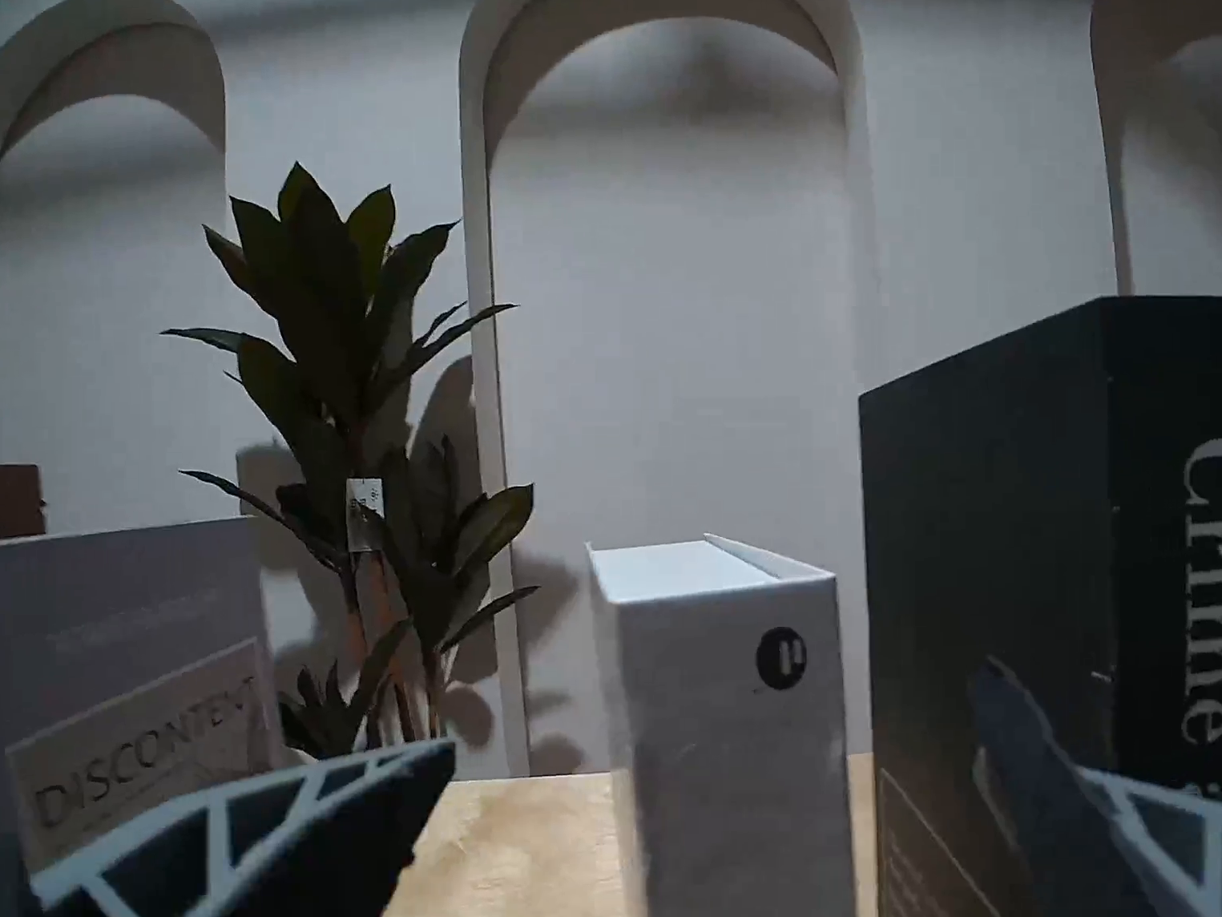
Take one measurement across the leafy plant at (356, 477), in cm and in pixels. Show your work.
Physical span: about 92.3 cm
Endpoints: (323, 190), (385, 717)
Span in pixels = sqrt((385 - 323)^2 + (717 - 190)^2) = 531 px
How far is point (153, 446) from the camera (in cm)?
162.3
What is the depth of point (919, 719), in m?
0.24
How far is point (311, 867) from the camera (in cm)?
7.8
